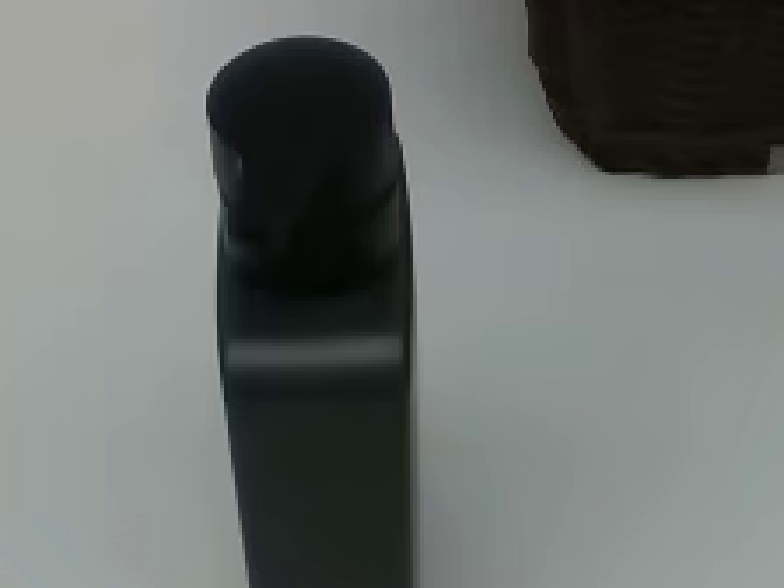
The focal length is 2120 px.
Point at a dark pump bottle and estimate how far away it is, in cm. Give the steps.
Pixel: (313, 250)
Endpoints: (223, 363), (412, 354)
Apparent size = sqrt((412 - 223)**2 + (363 - 354)**2) = 189 px
Actual size ~ 3.2 cm
Distance from the camera = focal length * actual size / apparent size = 2120 * 3.2 / 189 = 35.9 cm
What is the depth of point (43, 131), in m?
0.55
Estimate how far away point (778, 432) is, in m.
0.48
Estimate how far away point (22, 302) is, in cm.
51.0
